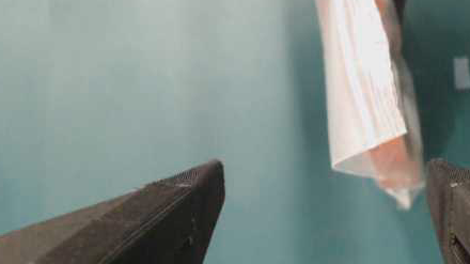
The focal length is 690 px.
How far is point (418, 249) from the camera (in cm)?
37.4
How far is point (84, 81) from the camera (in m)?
0.43
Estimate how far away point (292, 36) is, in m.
0.41
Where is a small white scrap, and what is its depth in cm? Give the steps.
Position in the image: (463, 73)
Edges: (461, 56), (463, 90)
Apparent span = sqrt((463 - 461)^2 + (90 - 56)^2) = 34 px
Actual span: about 2.0 cm
Depth = focal length * actual span / apparent span = 690 * 2.0 / 34 = 40.6 cm
